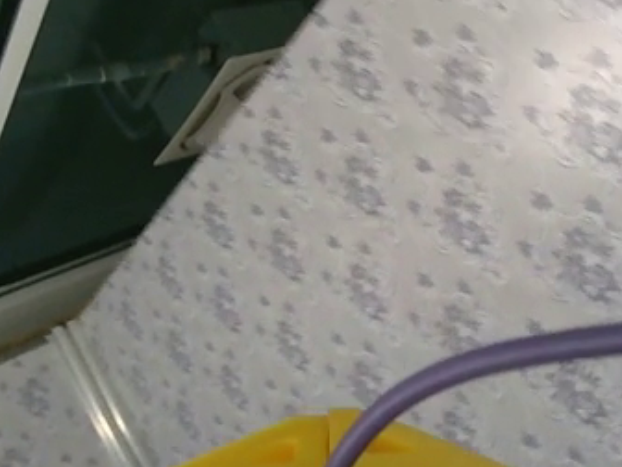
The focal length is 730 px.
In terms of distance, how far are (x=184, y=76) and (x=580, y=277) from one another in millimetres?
3037

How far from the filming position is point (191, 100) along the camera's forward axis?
3.32m

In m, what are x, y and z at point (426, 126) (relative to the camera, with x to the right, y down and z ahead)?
(0.078, -0.072, 0.486)

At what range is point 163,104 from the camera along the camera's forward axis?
3483mm

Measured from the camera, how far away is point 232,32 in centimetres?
320.9

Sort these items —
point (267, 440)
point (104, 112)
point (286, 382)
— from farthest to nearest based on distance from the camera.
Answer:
point (104, 112) > point (286, 382) > point (267, 440)

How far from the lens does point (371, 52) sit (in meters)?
0.49

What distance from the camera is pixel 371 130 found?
0.52 meters

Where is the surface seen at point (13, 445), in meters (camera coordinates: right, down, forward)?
(-0.347, 0.246, 0.865)

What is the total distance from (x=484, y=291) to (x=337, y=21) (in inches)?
8.45

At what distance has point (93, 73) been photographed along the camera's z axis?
3.08 meters

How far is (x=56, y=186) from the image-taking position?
3.85 metres

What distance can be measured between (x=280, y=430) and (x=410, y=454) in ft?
0.05

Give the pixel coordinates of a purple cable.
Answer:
[611,341]

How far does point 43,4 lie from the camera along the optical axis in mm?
1965

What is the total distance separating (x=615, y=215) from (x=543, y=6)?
0.13 metres

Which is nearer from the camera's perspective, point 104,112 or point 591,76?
point 591,76

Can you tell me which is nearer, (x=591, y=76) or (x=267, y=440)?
(x=267, y=440)
